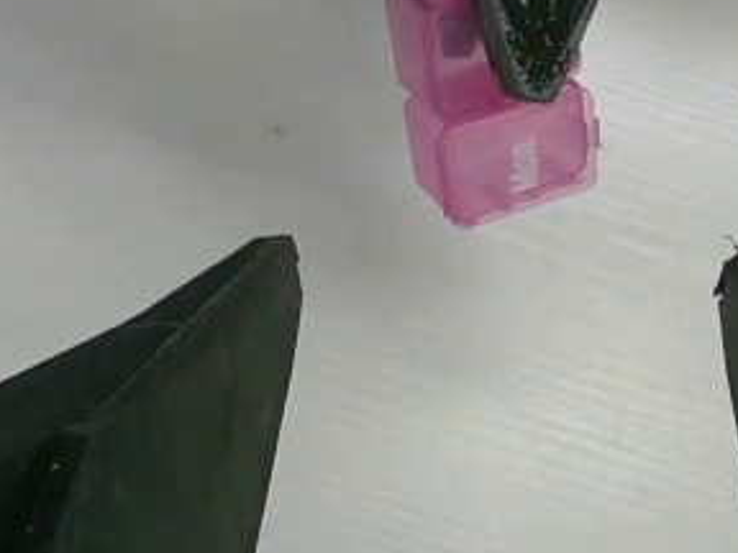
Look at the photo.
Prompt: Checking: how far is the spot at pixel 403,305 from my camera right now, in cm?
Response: 33

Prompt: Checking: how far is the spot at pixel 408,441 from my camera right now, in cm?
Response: 33

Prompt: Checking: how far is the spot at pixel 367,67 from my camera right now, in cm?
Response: 33

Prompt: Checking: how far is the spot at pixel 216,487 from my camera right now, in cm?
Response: 12

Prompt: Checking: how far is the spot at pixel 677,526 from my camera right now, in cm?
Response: 33

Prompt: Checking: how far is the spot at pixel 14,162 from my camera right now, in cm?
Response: 33

